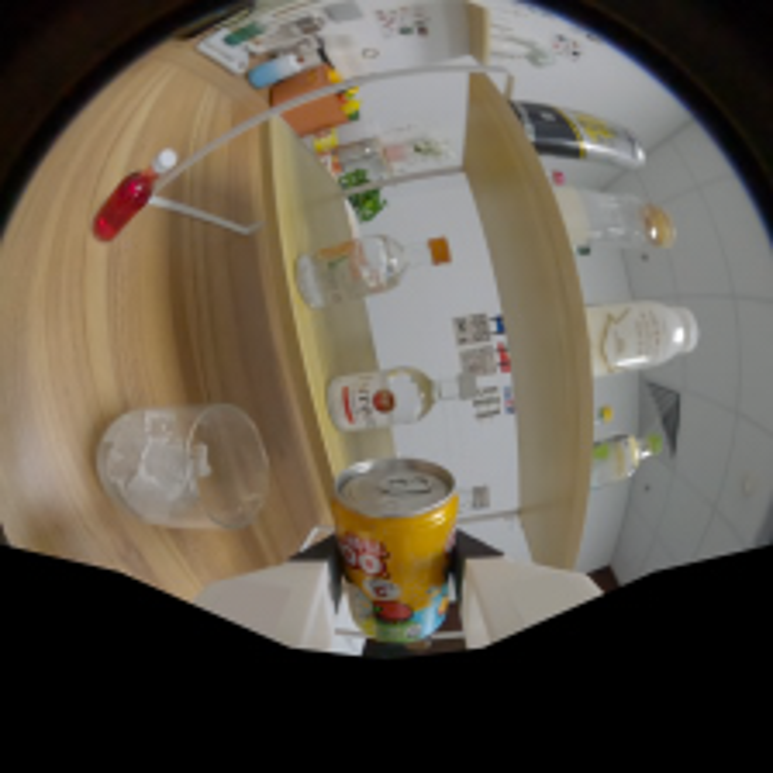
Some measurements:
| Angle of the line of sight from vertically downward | 78 degrees |
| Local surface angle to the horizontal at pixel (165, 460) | 86 degrees |
